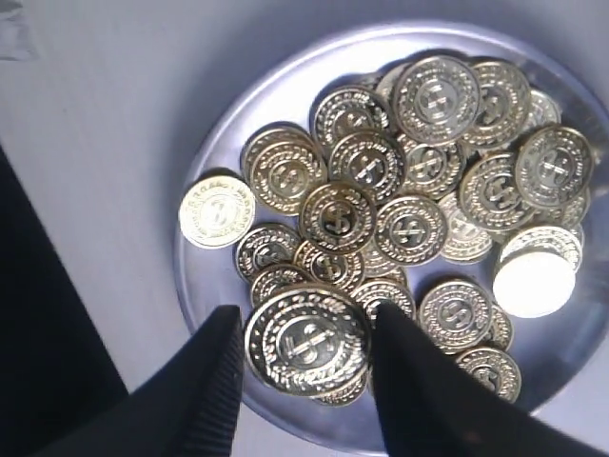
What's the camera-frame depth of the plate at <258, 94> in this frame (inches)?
7.3 inches.
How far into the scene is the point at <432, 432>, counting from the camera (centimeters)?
About 7.3 centimeters.
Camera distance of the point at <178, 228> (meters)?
Roughly 0.208 meters from the viewpoint.
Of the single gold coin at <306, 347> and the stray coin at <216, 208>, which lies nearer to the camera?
The single gold coin is closer.
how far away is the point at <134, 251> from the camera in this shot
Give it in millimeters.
220 millimeters or so.
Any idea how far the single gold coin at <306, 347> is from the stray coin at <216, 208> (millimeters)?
My estimate is 102 millimeters.
